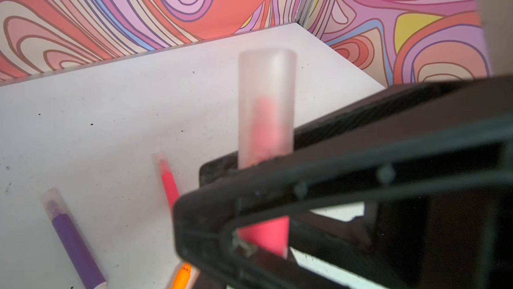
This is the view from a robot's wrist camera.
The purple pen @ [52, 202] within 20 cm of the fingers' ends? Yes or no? no
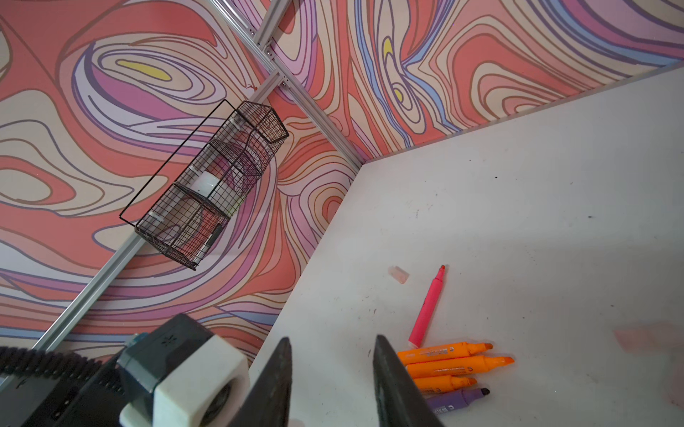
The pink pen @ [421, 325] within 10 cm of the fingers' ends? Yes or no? no
